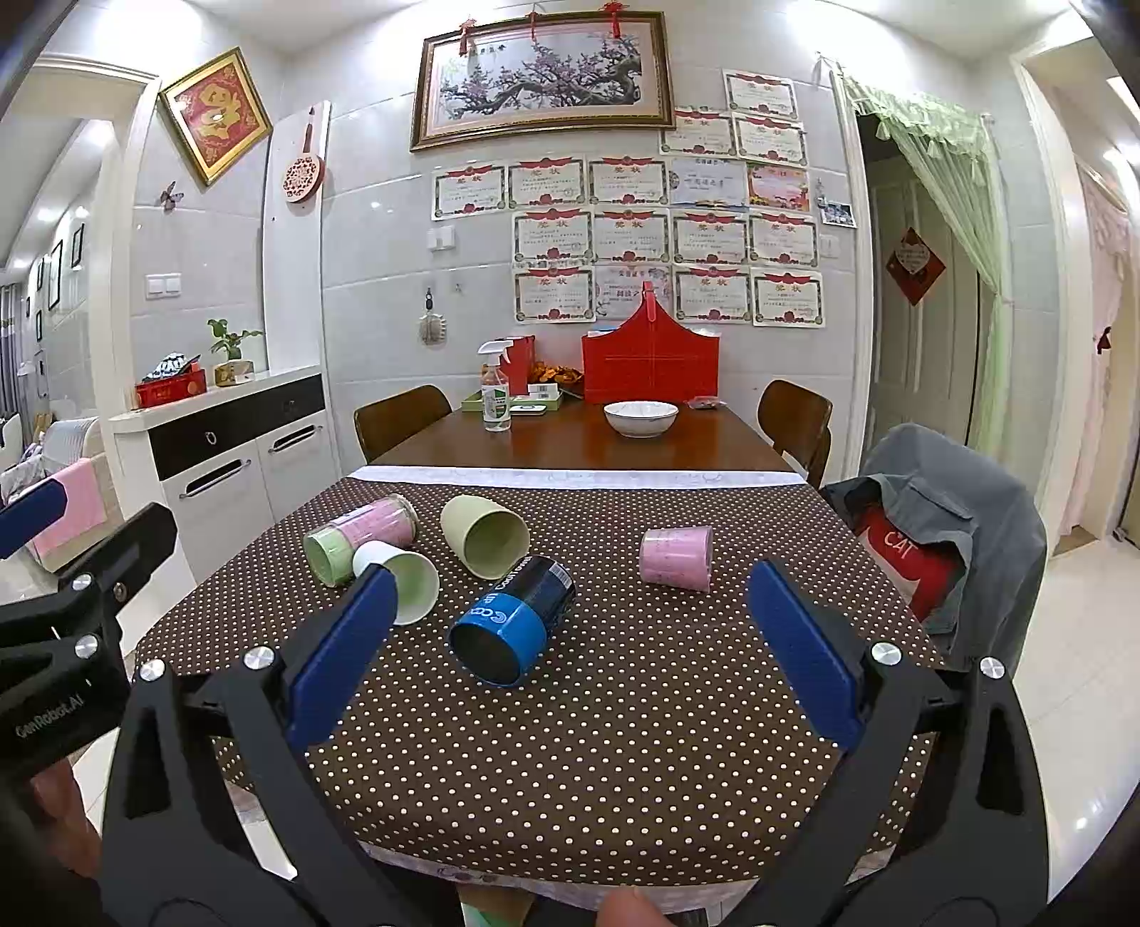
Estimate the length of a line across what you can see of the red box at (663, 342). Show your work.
Actual size: about 41.8 cm
Edge pixels: (581, 344), (719, 342)
Apparent size = sqrt((719 - 581)^2 + (344 - 342)^2) = 138 px
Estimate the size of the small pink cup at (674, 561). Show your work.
Actual size: about 5.8 cm
Edge pixels: (674, 587), (675, 528)
Apparent size = sqrt((675 - 674)^2 + (587 - 528)^2) = 59 px
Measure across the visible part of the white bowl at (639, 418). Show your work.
Actual size: about 15.0 cm
Edge pixels: (606, 419), (675, 419)
Apparent size = 675 - 606 = 69 px
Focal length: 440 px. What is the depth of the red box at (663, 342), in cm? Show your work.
Distance = focal length * actual size / apparent size = 440 * 41.8 / 138 = 133.3 cm
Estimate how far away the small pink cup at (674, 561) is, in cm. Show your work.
Distance = focal length * actual size / apparent size = 440 * 5.8 / 59 = 43.3 cm
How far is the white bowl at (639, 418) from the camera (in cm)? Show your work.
Distance = focal length * actual size / apparent size = 440 * 15.0 / 69 = 95.7 cm
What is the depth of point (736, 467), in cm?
75.4
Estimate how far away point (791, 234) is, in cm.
128.8
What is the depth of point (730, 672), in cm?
30.6
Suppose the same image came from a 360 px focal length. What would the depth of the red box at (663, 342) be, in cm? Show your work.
Distance = focal length * actual size / apparent size = 360 * 41.8 / 138 = 109.0 cm
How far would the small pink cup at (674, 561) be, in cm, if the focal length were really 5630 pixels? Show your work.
Distance = focal length * actual size / apparent size = 5630 * 5.8 / 59 = 553.5 cm
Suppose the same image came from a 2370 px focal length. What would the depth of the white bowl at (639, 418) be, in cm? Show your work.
Distance = focal length * actual size / apparent size = 2370 * 15.0 / 69 = 515.2 cm
